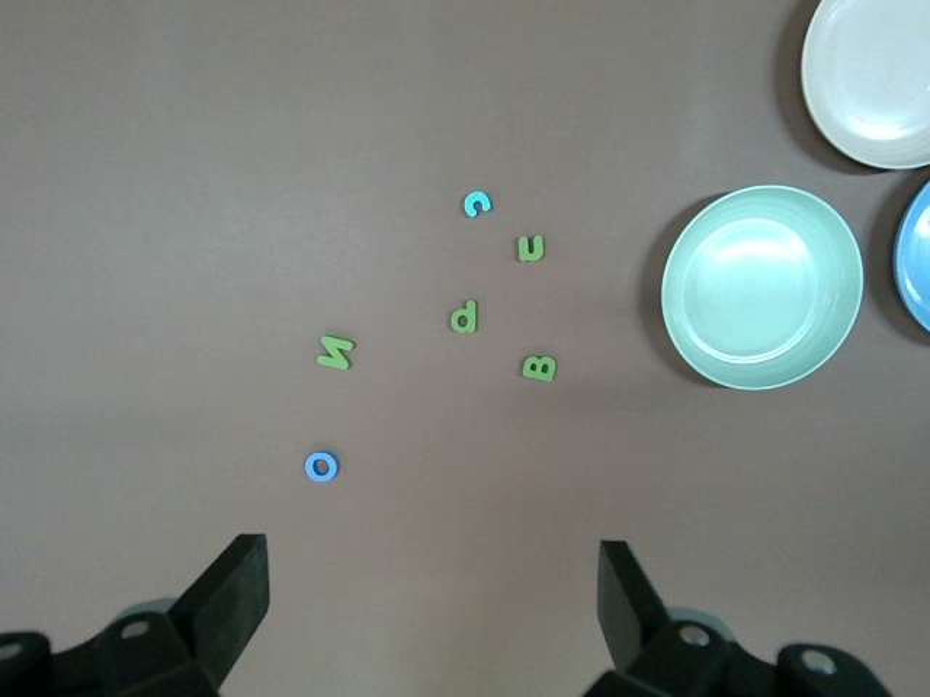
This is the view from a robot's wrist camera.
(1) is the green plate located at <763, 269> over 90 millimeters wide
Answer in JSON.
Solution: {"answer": true}
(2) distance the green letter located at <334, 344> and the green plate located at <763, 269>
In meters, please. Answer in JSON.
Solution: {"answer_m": 0.435}
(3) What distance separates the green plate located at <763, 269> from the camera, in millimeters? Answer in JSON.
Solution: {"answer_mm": 558}
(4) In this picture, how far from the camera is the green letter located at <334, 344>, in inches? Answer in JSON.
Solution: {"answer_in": 22.4}
